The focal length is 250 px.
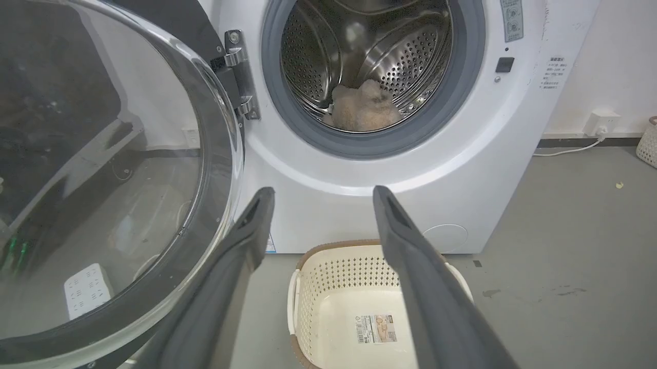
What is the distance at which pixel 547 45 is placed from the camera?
13.29 inches

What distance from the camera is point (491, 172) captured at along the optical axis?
475mm

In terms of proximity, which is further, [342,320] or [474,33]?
[342,320]

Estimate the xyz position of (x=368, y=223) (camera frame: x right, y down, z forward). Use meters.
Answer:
(0.093, 0.102, 0.572)

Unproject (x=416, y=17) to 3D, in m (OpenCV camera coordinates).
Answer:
(0.224, -0.412, 0.621)

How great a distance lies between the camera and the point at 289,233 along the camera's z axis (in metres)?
0.610

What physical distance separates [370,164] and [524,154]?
279mm

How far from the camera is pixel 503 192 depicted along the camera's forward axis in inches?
19.82

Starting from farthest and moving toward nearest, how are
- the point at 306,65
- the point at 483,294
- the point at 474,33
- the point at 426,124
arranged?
the point at 306,65
the point at 483,294
the point at 426,124
the point at 474,33

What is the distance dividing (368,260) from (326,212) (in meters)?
0.141

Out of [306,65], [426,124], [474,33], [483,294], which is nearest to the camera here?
[474,33]

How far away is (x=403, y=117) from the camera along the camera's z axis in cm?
58.0

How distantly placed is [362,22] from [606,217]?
943 mm

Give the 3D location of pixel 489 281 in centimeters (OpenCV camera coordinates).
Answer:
(39.6, 25.2, 60.2)

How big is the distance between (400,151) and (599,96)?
1034mm

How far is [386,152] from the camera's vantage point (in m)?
0.483

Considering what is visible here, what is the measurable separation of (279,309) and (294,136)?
0.404 meters

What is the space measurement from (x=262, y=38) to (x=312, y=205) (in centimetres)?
32.8

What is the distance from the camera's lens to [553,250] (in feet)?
2.151

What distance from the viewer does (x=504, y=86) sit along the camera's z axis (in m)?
0.394

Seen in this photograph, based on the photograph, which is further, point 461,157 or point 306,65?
point 306,65

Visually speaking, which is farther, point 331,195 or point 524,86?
point 331,195

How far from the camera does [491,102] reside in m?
0.412
